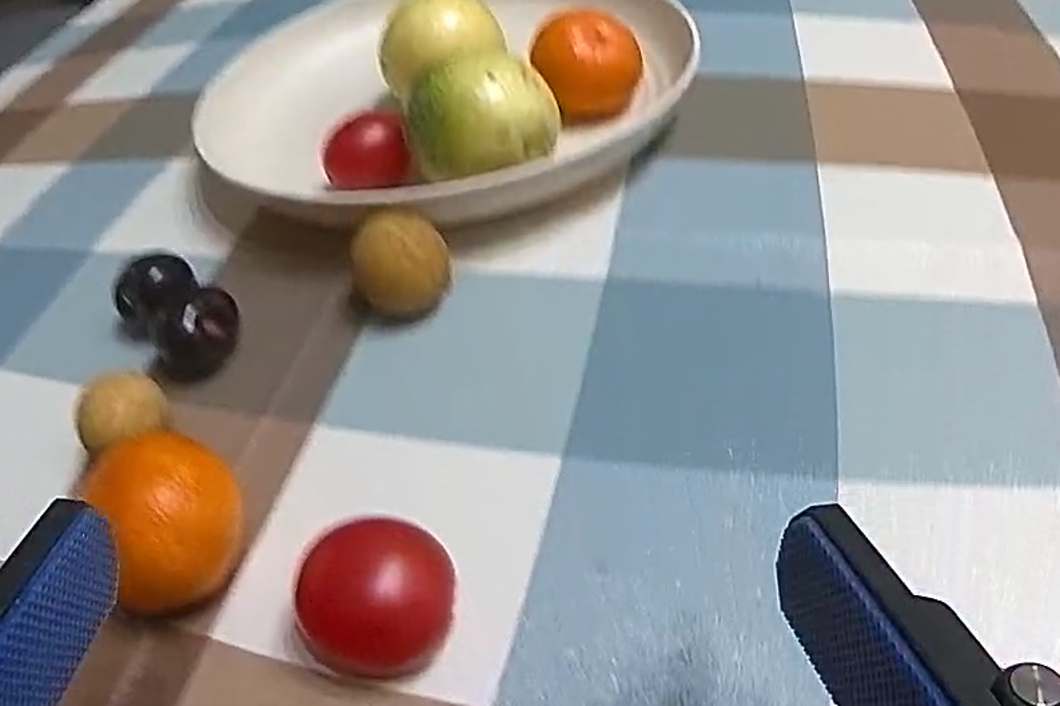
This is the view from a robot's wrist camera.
Q1. From the viewpoint of the camera, is the orange located at (174, 503) to the right or left of the green fruit located at (485, 111)?
A1. Left

Q2. Is the green fruit located at (485, 111) to the left or right of the plate located at (262, 124) in the image?
A2. Right

Q3. To put the orange located at (174, 503) where the red tomato located at (374, 582) is, should it go right or left in the photo?
A3. Right

Q4. With the plate located at (262, 124) as the destination, does the orange located at (174, 503) travel closer to the camera or farther from the camera?
A4. Farther

Q5. Does the green fruit located at (485, 111) have a width above 20mm?
A5. Yes

Q6. The green fruit located at (485, 111) stays where it is. Does the red tomato located at (374, 582) need to move up or down in the image to get there?
A6. Up

